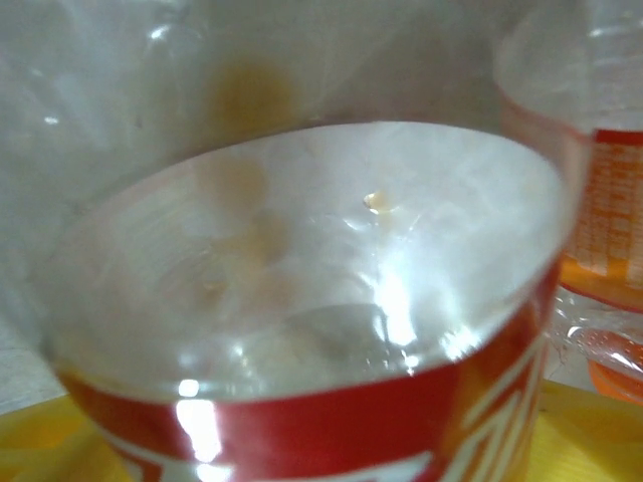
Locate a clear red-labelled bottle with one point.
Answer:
[301, 301]

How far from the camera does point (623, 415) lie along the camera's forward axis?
0.069m

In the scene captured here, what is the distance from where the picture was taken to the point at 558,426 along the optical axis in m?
0.066

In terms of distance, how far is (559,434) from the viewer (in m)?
0.065

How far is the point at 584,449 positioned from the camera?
59mm
